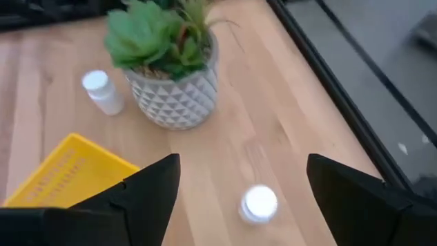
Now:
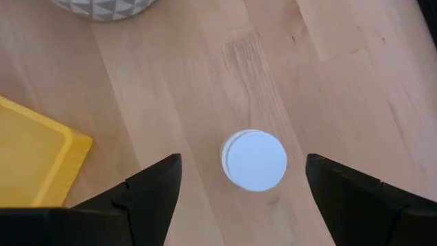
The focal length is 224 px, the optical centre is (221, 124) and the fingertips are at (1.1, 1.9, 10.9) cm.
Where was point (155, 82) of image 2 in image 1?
[201, 165]
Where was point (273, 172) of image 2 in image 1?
[269, 205]
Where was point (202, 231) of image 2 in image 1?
out of view
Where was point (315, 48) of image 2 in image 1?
[293, 146]
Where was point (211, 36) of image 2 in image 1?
[234, 140]
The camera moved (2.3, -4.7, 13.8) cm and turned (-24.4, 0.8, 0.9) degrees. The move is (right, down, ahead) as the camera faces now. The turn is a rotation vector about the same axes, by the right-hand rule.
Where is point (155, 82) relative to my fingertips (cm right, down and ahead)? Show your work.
Same point in image 1: (201, 165)
Lens distortion: small
Without the rotation = (201, 165) rotated by (24.4, -0.8, -0.9) degrees = (197, 68)
Disparity in x = 197 - 155 = 42 px
Pixels from centre = 197 - 221 = -24 px
Depth = (focal length * move right - pixels from centre * move ahead) / disparity = (224 * 2.3 - (-24) * 13.8) / 42 = (515.2 - (-331.2)) / 42 = 846.4 / 42 = 20.2 cm
Right of the camera = (x - centre x) * depth / focal length = (155 - 221) * 20.2 / 224 = -6.0 cm
Down from the camera = (y - centre y) * depth / focal length = (82 - 124) * 20.2 / 224 = -3.8 cm
From the fingertips = (right, down, depth) - fingertips = (-6.0, -3.8, 20.2) - (1.1, 1.9, 10.9) = (-7.1, -5.7, 9.3) cm
If I closed now, would that point be between the fingertips? no
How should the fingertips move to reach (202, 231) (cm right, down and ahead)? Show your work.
Same point in image 1: out of view, so can't triangulate
Depth by eye: about 19.4 cm
Right of the camera = (x - centre x) * depth / focal length = (202 - 221) * 19.4 / 224 = -1.6 cm
Down from the camera = (y - centre y) * depth / focal length = (231 - 124) * 19.4 / 224 = 9.3 cm
From the fingertips = (right, down, depth) - fingertips = (-1.6, 9.3, 19.4) - (1.1, 1.9, 10.9) = (-2.7, 7.4, 8.5) cm
If I closed now, would that point be between the fingertips? no
